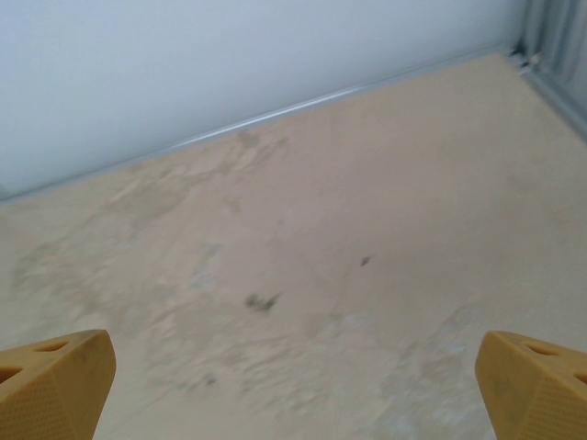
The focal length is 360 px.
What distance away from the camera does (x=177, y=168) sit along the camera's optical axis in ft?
1.614

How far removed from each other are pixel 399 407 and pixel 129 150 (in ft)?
1.897

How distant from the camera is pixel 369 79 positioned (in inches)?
19.96

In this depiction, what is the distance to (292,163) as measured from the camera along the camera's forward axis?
0.429m

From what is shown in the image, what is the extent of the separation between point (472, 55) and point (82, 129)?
59.6 centimetres

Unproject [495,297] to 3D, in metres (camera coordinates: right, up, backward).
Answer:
(0.150, -0.057, -0.269)

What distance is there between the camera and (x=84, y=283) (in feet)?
1.336

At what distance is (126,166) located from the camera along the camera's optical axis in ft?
1.753

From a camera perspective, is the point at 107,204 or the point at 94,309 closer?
the point at 94,309

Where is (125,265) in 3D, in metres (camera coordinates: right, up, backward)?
(-0.190, -0.051, -0.406)

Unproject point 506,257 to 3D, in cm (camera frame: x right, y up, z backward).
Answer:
(16.8, -3.0, -28.4)

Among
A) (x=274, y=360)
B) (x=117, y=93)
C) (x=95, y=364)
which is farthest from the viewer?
(x=117, y=93)

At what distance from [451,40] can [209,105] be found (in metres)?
0.370

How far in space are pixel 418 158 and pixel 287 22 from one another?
26.4 cm

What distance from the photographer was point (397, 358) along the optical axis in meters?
0.262

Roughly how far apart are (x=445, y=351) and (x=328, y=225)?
15.2 cm

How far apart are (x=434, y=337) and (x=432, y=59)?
0.398 m

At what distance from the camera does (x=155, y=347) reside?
1.077ft

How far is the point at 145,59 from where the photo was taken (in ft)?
1.655

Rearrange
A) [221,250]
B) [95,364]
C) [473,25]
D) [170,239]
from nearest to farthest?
[95,364] → [221,250] → [170,239] → [473,25]

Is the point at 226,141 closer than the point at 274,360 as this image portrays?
No

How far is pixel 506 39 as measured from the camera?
0.482 m
